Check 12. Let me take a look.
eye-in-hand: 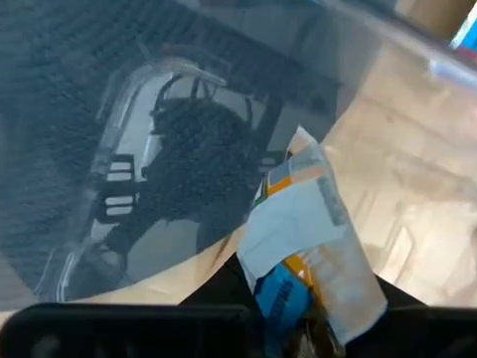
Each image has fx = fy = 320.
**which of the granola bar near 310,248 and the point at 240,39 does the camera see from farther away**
the point at 240,39

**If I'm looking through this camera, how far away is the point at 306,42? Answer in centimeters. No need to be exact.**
15 cm

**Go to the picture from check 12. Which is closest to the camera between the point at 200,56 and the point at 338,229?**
the point at 338,229

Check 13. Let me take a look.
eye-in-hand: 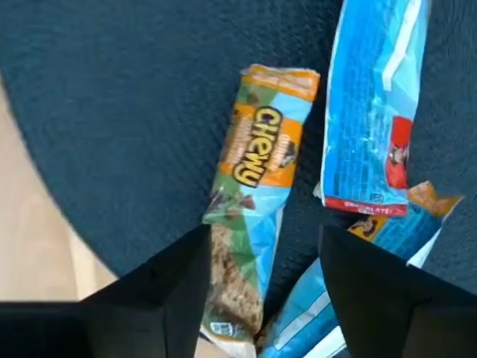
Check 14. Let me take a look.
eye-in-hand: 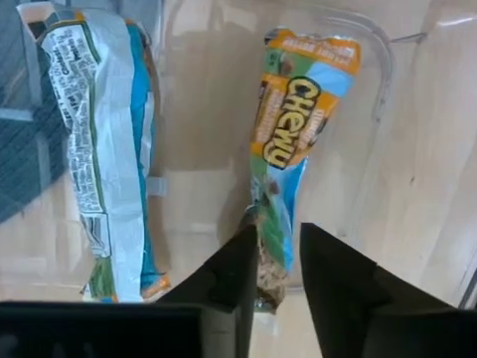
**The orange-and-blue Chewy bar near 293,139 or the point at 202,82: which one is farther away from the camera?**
the point at 202,82

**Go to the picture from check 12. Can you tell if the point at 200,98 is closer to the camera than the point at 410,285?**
yes

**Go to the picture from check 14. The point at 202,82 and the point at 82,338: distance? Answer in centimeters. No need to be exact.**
12 cm

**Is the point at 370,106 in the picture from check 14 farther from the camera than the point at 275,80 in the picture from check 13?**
yes

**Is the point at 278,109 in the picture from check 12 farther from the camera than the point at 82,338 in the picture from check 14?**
yes

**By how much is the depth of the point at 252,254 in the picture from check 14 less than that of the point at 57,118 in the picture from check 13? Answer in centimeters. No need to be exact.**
7 cm

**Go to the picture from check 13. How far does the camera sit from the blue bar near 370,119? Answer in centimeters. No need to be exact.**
13 cm

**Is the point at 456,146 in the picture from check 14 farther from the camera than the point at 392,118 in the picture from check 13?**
yes

